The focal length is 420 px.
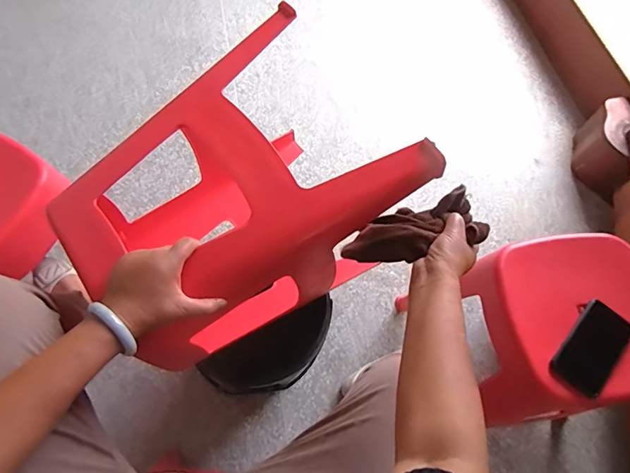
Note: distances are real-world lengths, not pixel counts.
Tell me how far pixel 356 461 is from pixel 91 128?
4.361 ft

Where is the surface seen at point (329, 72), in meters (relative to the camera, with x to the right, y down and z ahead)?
(0.054, -0.621, 1.602)

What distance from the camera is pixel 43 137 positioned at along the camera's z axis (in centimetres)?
136.4

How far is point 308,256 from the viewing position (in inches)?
22.81

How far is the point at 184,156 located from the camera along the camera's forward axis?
4.490ft

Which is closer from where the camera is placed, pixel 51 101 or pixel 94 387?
pixel 94 387

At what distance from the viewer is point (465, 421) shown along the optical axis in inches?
15.13

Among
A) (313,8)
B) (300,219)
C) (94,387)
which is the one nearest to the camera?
(300,219)

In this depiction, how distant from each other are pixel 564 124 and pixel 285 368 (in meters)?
1.351

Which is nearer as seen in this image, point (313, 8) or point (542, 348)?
point (542, 348)

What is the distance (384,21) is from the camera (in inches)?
68.22

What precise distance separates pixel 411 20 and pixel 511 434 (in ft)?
5.023

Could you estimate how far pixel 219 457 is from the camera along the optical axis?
995 millimetres

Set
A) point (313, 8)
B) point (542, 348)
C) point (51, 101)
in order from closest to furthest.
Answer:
point (542, 348), point (51, 101), point (313, 8)

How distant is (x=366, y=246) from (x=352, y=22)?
4.697 ft

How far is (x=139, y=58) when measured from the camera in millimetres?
1507

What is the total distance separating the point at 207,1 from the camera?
169.4 cm

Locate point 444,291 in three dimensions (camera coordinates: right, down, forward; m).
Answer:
(0.151, 0.064, 0.501)

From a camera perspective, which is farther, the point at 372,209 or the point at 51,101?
the point at 51,101

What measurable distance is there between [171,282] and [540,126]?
4.887 feet

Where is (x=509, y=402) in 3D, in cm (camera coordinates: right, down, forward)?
(32.3, 27.5, 71.2)

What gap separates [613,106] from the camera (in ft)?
4.481

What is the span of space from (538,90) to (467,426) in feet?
5.140
